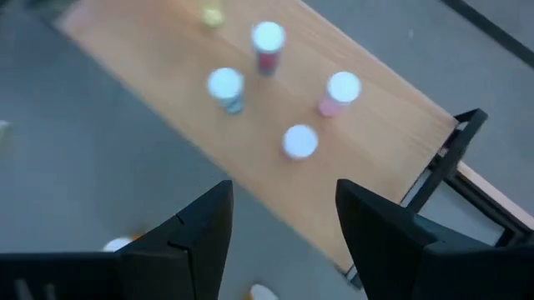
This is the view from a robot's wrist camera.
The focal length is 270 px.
Question: If a robot mixed up left and right and fetched what it thought was the left one of the pink bottle near column 344, row 87 and the yellowish bottle near column 212, row 15 in this image, which would it bring, the pink bottle near column 344, row 87 or the yellowish bottle near column 212, row 15?
1) the yellowish bottle
2) the pink bottle
Answer: 2)

Question: Suppose this picture is shown in an ordinary, unmirrored preview. Does the pink bottle near column 344, row 87 appear on the left or right side of the yellowish bottle near column 212, row 15?
1) left
2) right
Answer: 2)

